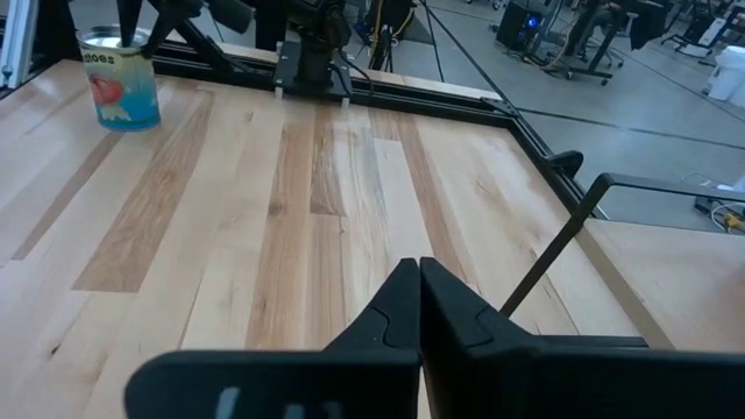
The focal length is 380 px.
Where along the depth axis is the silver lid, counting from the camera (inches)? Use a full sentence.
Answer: The silver lid has a depth from the camera of 16.2 inches.
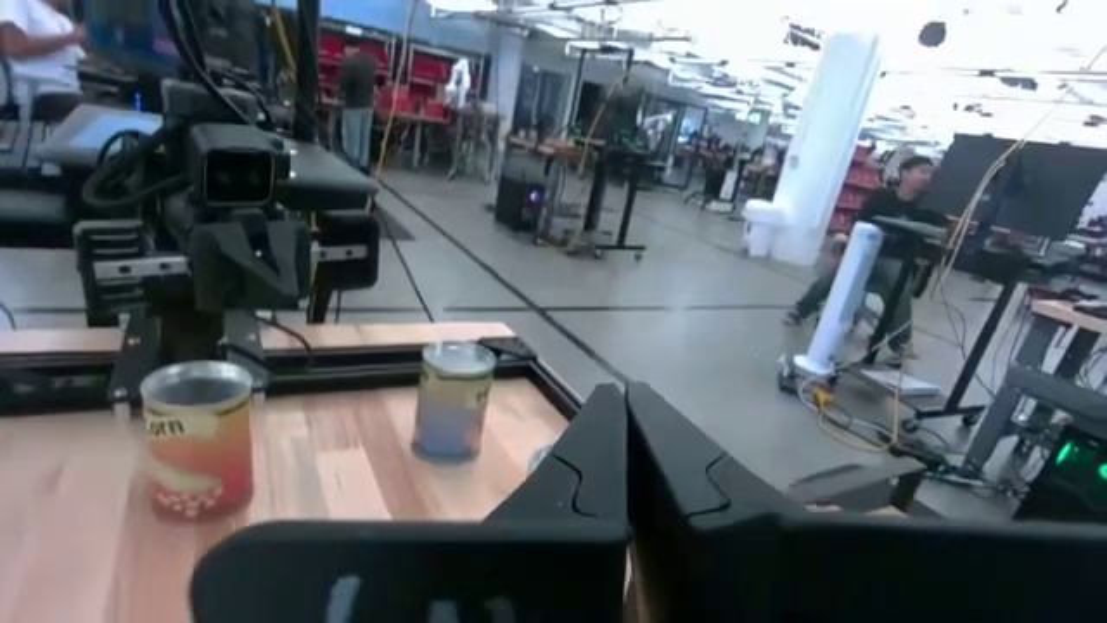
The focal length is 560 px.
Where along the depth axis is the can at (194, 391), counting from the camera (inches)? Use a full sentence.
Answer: The can at (194, 391) has a depth from the camera of 15.5 inches.
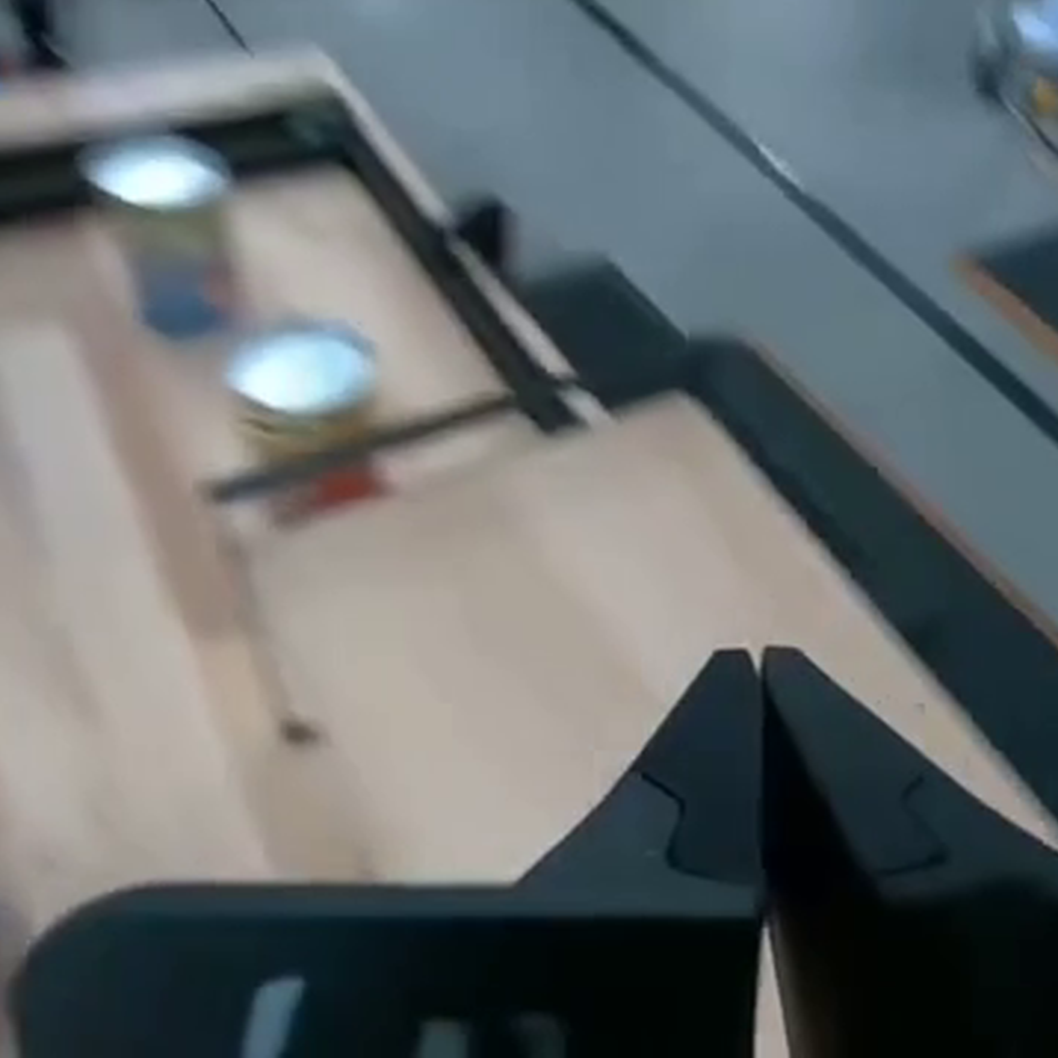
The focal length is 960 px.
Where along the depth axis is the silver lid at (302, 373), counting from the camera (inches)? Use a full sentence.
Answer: The silver lid at (302, 373) has a depth from the camera of 18.6 inches.
